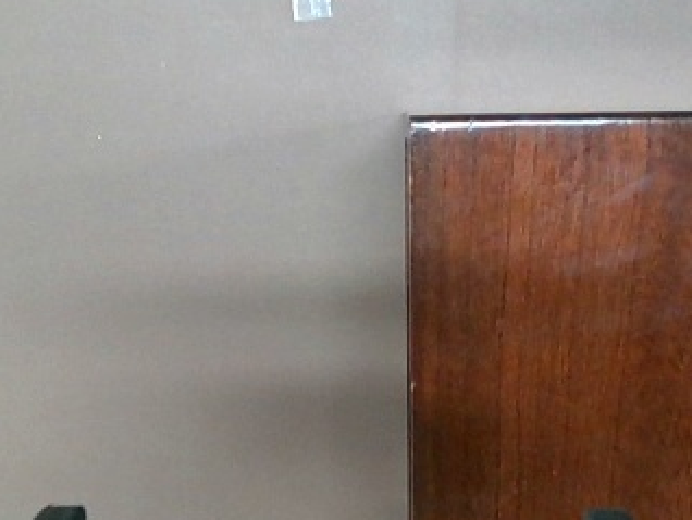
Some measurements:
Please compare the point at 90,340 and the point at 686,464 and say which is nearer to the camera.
The point at 686,464
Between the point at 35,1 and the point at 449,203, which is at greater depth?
The point at 35,1
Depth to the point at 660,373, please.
13.7 inches
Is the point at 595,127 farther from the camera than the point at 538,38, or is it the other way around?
The point at 538,38
